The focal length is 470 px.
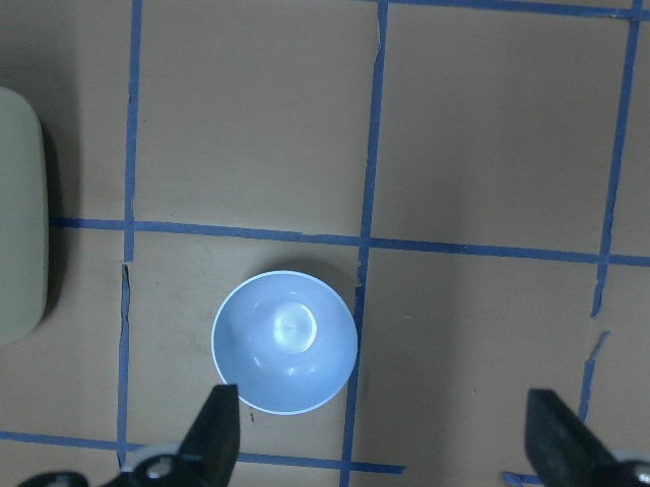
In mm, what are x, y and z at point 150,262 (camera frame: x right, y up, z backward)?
(-182, -17, -485)

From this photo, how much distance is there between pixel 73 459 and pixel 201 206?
1.018ft

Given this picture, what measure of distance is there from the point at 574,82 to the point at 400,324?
11.51 inches

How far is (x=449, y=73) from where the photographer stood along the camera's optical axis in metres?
0.459

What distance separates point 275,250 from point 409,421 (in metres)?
0.229

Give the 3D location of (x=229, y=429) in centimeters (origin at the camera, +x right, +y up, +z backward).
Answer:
(-2.9, -5.3, -13.6)

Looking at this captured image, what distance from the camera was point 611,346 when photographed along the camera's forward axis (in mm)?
480

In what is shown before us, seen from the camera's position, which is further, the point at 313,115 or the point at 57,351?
the point at 57,351

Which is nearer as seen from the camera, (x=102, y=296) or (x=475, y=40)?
(x=475, y=40)

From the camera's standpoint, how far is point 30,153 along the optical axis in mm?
440

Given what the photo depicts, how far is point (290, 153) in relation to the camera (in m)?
0.471

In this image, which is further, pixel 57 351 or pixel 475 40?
pixel 57 351

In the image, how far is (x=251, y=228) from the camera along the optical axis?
0.480 m

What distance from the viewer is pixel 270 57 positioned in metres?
0.462

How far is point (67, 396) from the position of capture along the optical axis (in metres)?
0.502

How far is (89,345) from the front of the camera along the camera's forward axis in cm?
49.5

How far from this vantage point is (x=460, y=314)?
48.2cm

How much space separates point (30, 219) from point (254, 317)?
23.0 centimetres

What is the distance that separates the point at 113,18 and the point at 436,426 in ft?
1.729

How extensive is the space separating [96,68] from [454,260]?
40.5cm

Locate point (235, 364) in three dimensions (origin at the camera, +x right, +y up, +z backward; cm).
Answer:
(-8.9, -11.6, -45.6)
